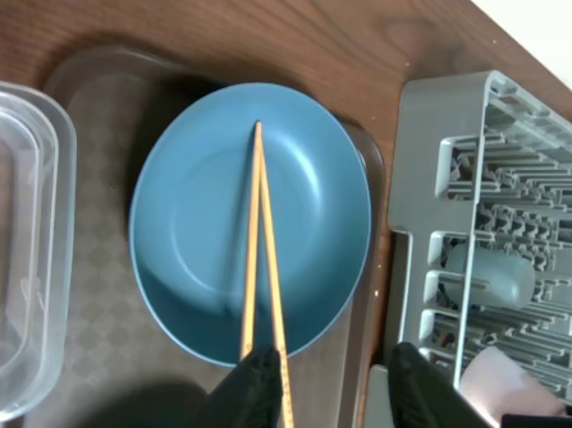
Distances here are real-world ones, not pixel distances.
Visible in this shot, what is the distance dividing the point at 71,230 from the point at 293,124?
197 mm

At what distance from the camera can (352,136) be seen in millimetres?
402

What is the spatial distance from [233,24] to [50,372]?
0.869 ft

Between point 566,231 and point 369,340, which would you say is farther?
point 566,231

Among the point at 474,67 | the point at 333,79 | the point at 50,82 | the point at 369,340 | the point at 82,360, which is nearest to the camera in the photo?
the point at 50,82

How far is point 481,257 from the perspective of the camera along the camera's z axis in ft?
1.479

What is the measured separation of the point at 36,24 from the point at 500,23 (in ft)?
1.909

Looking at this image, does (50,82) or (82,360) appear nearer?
(50,82)

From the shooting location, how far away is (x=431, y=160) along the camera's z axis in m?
0.412

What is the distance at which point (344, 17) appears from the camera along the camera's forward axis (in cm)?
39.6

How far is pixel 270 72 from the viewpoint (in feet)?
1.152

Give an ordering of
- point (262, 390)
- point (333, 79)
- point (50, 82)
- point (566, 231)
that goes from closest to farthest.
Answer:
point (262, 390) < point (50, 82) < point (333, 79) < point (566, 231)

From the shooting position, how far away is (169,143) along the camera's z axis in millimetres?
274

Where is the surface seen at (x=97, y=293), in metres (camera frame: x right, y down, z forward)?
(-0.120, 0.051, 0.282)

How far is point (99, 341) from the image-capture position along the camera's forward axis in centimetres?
28.3

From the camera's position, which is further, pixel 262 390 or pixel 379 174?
pixel 379 174

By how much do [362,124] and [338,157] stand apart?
88mm

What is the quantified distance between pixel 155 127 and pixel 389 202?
257mm

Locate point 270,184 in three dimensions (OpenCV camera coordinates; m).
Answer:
(-0.012, -0.025, 0.352)

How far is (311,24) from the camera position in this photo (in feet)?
1.226

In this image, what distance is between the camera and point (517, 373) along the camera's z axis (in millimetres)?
381

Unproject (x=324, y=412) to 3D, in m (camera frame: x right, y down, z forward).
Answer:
(0.039, 0.198, 0.410)

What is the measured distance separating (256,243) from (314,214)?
2.79 inches
